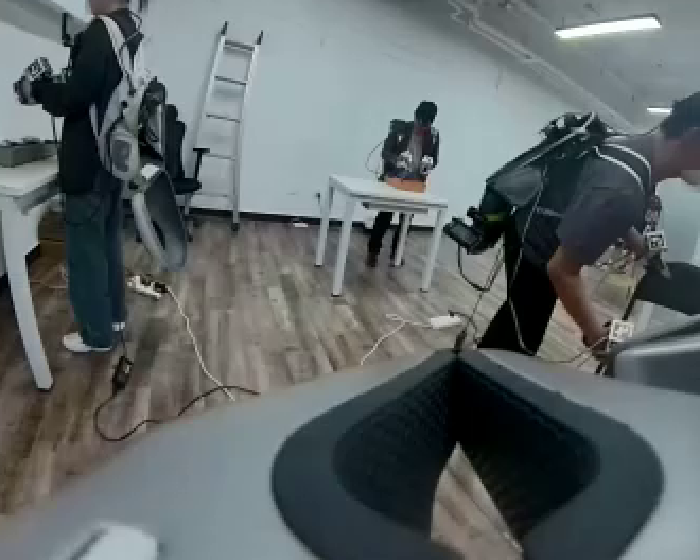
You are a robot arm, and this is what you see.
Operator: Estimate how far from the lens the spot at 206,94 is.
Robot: 280.0 cm
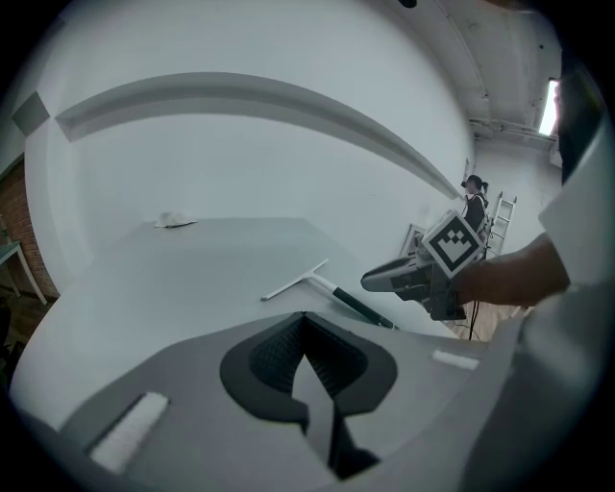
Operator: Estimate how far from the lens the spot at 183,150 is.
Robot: 52.5 cm
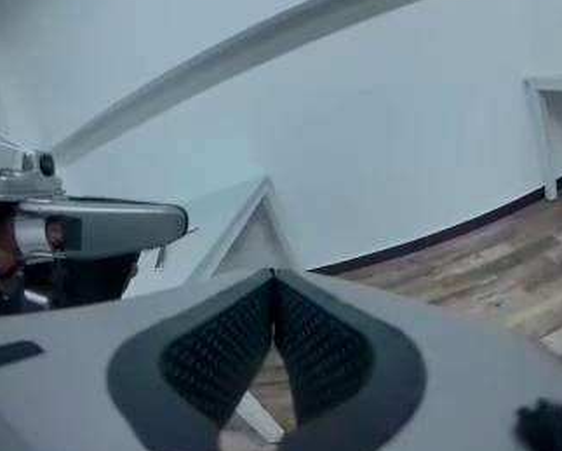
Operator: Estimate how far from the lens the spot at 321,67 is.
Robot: 111.6 cm
